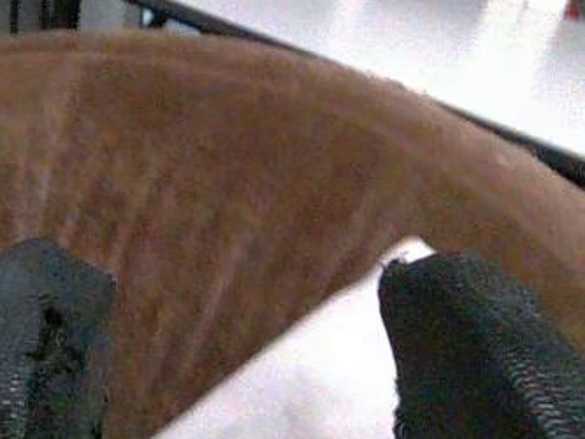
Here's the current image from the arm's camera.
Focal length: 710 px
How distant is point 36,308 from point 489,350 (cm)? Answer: around 4.6 centimetres
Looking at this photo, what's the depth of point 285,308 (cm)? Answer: around 52.5 centimetres
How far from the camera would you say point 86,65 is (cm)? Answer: around 62.7 centimetres
